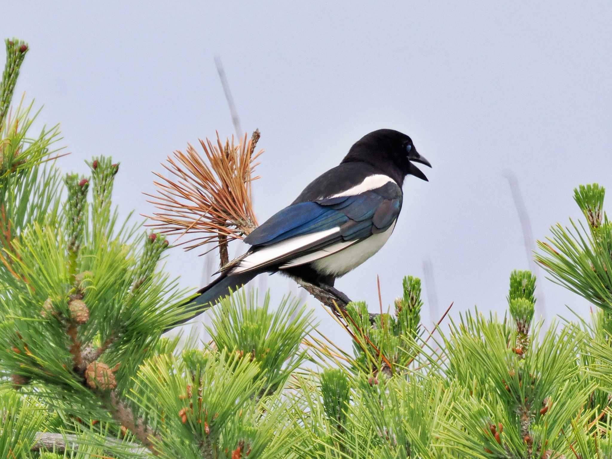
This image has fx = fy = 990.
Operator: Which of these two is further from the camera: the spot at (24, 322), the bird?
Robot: The bird is further away.
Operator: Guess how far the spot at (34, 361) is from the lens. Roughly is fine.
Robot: I'd estimate 54 cm.
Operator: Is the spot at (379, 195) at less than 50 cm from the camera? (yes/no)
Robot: no
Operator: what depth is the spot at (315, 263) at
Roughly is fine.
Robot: 96 cm.
